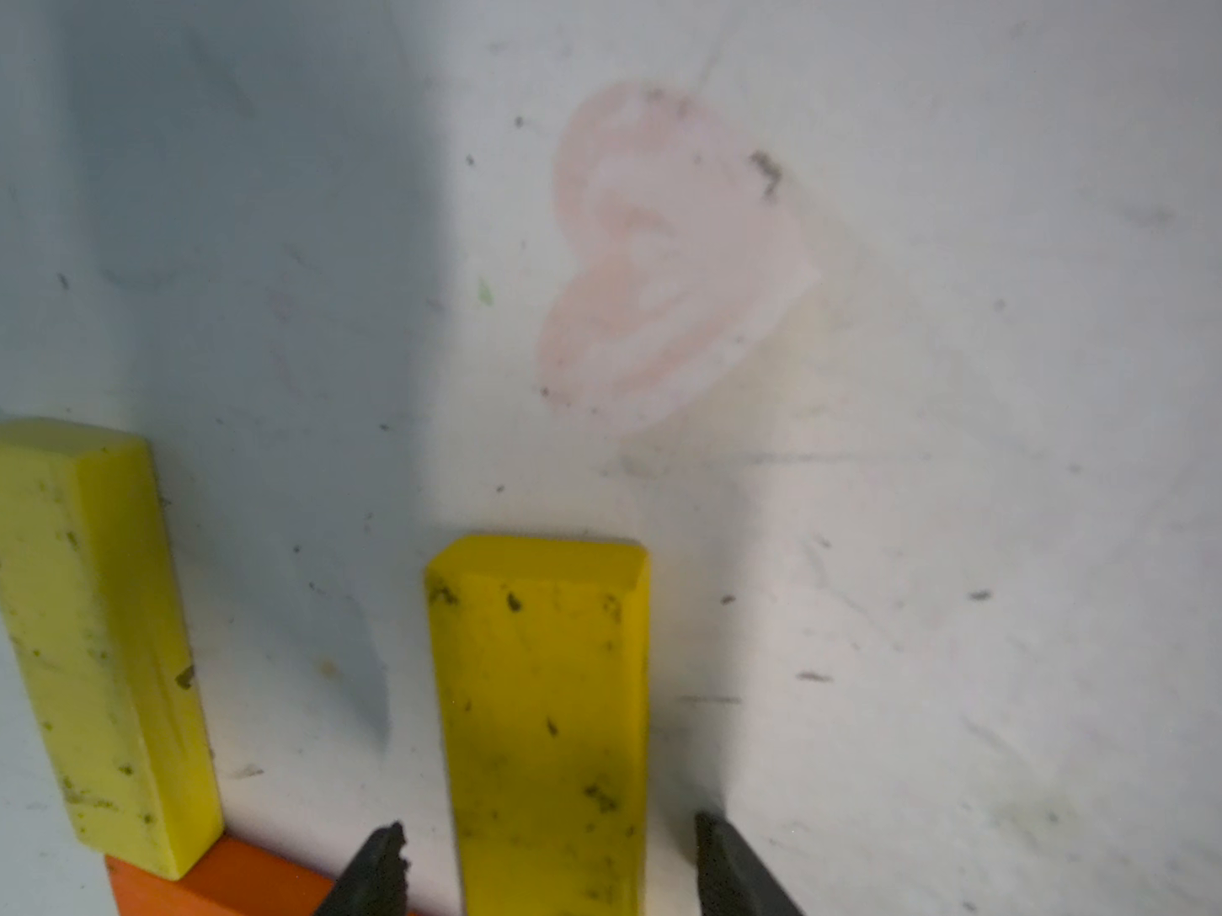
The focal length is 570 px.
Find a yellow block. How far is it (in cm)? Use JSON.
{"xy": [56, 486], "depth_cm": 9.1}
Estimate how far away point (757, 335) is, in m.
0.068
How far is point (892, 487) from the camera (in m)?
0.069
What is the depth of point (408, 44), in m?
0.068
